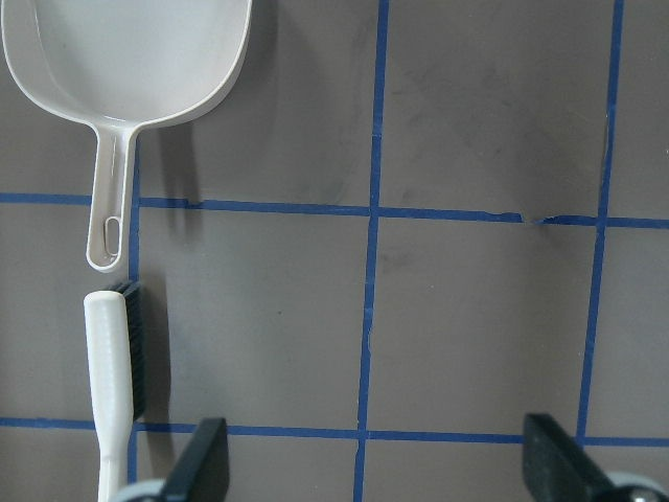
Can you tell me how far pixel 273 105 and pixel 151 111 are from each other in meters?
0.122

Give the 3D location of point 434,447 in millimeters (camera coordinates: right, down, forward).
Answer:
(101, 215, 520)

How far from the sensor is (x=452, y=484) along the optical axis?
524 millimetres

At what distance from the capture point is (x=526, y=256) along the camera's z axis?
0.503 meters

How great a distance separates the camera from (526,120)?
49.0cm

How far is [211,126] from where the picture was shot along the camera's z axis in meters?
0.486

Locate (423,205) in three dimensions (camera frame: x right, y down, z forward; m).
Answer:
(0.085, -0.043, 0.496)

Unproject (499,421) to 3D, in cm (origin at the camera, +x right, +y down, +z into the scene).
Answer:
(17.0, 18.7, 51.9)

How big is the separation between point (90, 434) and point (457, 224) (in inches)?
17.60

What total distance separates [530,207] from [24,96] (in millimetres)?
522

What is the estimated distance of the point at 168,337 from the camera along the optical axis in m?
0.505

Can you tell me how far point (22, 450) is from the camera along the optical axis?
51.4 cm

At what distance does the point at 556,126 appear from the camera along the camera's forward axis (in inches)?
19.33

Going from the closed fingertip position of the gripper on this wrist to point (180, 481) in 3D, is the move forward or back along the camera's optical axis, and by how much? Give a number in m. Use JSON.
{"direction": "back", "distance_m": 0.049}

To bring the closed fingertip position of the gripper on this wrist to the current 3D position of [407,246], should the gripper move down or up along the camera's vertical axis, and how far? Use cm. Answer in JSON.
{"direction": "up", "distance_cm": 6.1}

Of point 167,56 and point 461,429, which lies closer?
point 167,56

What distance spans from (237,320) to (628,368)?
419mm

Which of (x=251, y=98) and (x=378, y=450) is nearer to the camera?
(x=251, y=98)

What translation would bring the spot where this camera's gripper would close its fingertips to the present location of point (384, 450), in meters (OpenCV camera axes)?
(0.036, 0.158, 0.360)

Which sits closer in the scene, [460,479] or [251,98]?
[251,98]

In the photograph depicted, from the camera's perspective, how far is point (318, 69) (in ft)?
1.581

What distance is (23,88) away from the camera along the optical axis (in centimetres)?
42.4

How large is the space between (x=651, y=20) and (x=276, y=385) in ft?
1.757

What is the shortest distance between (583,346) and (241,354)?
0.362m

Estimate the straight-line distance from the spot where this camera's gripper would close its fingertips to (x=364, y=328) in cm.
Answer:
34.9
